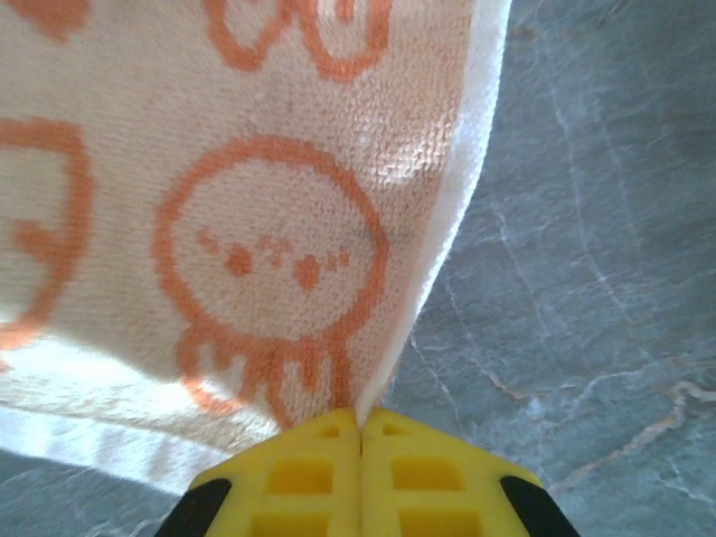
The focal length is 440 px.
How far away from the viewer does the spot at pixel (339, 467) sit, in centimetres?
~6.8 cm
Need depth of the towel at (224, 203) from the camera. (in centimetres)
~9.2 cm
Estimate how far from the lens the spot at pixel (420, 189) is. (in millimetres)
~90 mm
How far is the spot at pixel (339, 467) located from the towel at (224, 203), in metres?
~0.057 m
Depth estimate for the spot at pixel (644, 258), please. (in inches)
~3.7 in
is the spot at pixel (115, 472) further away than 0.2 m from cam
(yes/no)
no
